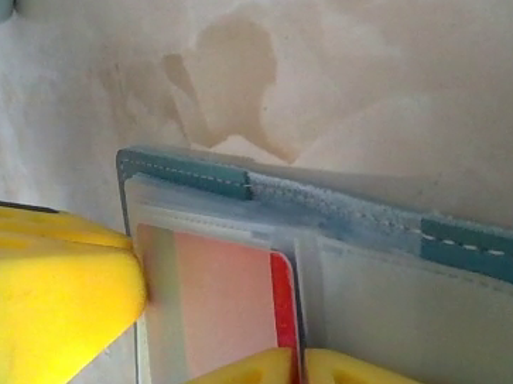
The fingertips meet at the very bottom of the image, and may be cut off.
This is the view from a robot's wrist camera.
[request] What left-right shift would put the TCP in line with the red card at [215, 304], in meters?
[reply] Approximately 0.017 meters left.
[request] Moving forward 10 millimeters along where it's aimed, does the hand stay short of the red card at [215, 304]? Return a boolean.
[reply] true
